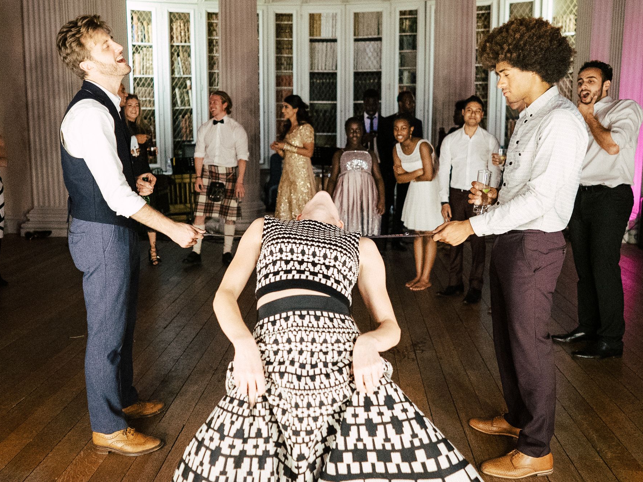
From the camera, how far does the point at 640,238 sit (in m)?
7.44

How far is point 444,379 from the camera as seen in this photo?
3.54 m

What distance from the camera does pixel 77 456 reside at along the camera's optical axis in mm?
2690

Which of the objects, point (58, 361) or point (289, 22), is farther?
point (289, 22)

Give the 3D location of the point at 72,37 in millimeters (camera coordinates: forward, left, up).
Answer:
(2496, 969, 790)

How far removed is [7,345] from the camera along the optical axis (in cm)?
406

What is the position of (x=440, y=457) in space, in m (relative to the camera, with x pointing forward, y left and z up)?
(1.66, -0.31, -0.56)

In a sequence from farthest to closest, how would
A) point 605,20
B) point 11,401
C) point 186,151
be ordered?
point 186,151
point 605,20
point 11,401

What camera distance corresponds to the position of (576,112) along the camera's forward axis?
2373 mm

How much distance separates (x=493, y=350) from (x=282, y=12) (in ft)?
28.0

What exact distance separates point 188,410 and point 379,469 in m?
1.72

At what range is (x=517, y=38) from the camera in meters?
2.38

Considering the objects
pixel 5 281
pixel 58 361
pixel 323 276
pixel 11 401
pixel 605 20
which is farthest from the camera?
pixel 605 20

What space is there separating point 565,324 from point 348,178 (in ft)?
8.59

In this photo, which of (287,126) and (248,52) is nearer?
(287,126)

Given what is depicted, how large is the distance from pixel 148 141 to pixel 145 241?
212cm

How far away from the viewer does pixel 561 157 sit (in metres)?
2.32

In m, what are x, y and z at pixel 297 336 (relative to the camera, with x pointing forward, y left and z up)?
(1.76, 0.07, -0.26)

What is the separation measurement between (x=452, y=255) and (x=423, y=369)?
1893 mm

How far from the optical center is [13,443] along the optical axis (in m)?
2.79

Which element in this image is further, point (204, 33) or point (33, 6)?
point (204, 33)

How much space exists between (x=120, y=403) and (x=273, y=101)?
8.89 meters

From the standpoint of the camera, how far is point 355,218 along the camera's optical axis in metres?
6.39
